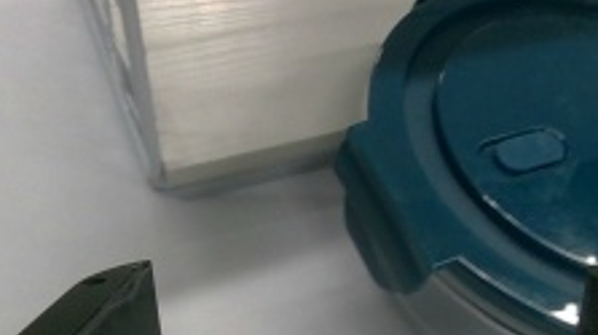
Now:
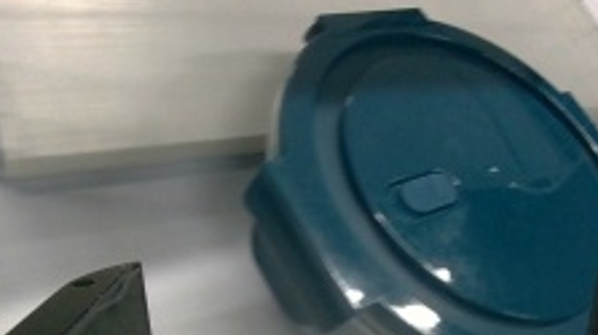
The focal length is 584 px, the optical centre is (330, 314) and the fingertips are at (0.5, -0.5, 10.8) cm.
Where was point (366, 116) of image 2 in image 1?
[461, 79]
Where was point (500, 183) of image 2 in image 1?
out of view
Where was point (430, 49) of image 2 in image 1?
[542, 9]
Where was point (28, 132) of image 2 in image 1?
[183, 145]
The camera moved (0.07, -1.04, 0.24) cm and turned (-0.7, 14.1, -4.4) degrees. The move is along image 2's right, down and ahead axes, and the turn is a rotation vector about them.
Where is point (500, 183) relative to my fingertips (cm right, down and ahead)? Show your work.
In image 1: out of view, so can't triangulate
Depth by eye ≈ 19.6 cm
Right of the camera = (x - centre x) × depth / focal length = (500 - 330) × 19.6 / 584 = 5.7 cm
Down from the camera = (y - centre y) × depth / focal length = (183 - 314) × 19.6 / 584 = -4.4 cm
From the fingertips = (right, down, depth) - fingertips = (5.7, -4.4, 19.6) - (0.5, -0.5, 10.8) = (5.2, -3.9, 8.8) cm
Between the fingers? no
